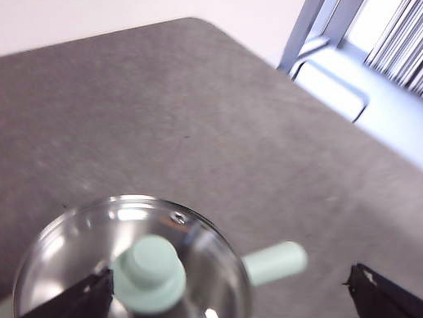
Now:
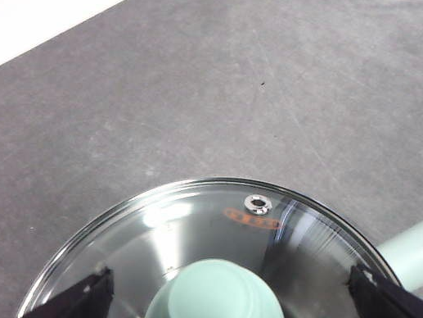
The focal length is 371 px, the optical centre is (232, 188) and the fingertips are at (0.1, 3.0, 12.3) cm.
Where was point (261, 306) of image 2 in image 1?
[177, 265]
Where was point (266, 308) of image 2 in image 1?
[179, 268]
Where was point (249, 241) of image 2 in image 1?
[171, 237]
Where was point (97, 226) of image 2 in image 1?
[82, 213]
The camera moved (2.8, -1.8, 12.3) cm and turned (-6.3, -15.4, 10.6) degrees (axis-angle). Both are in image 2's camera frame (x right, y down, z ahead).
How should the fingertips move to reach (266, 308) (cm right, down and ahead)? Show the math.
Match in image 1: (179, 268)
Lens distortion: small
Without the rotation = (179, 268) rotated by (6.3, 15.4, -10.6) degrees = (291, 225)
Parallax in y = 225 - 308 = -83 px
Pixels from centre = 225 - 188 = 37 px
Depth = (focal length * move down - pixels from centre * move ahead) / parallax = (371 * (-1.8) - 37 * 12.3) / (-83) = (-667.8 - 455.1) / (-83) = -1122.9 / (-83) = 13.5 cm
Right of the camera = (x - centre x) * depth / focal length = (266 - 232) * 13.5 / 371 = 1.2 cm
Down from the camera = (y - centre y) * depth / focal length = (308 - 188) * 13.5 / 371 = 4.4 cm
From the fingertips = (right, down, depth) - fingertips = (1.2, 4.4, 13.5) - (0.1, 3.0, 12.3) = (1.1, 1.4, 1.2) cm
Would the fingertips close on that exact spot? maybe
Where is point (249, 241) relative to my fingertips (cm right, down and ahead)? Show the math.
Match in image 1: (171, 237)
Lens distortion: small
Without the rotation = (171, 237) rotated by (6.3, 15.4, -10.6) degrees = (277, 197)
Parallax in y = 197 - 241 = -44 px
Pixels from centre = 197 - 188 = 9 px
Depth = (focal length * move down - pixels from centre * move ahead) / parallax = (371 * (-1.8) - 9 * 12.3) / (-44) = (-667.8 - 110.7) / (-44) = -778.5 / (-44) = 17.7 cm
Right of the camera = (x - centre x) * depth / focal length = (249 - 232) * 17.7 / 371 = 0.8 cm
Down from the camera = (y - centre y) * depth / focal length = (241 - 188) * 17.7 / 371 = 2.5 cm
From the fingertips = (right, down, depth) - fingertips = (0.8, 2.5, 17.7) - (0.1, 3.0, 12.3) = (0.7, -0.5, 5.4) cm
Would the fingertips close on that exact spot? no
